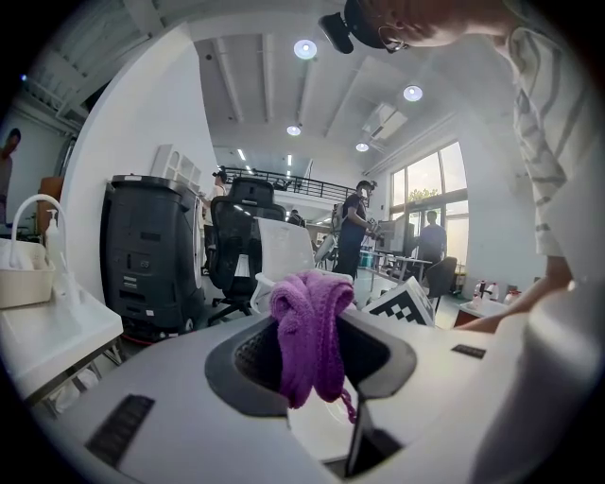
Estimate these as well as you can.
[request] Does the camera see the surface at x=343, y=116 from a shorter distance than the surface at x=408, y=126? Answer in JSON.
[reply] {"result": false}
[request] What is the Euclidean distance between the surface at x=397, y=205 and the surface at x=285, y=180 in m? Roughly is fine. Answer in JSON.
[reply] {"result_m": 4.9}
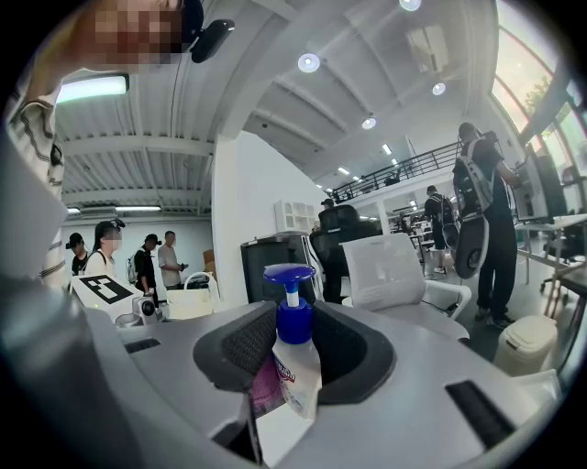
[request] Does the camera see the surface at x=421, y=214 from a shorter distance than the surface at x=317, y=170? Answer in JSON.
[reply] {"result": true}
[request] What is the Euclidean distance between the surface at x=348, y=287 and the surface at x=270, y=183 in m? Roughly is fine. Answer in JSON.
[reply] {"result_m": 2.5}
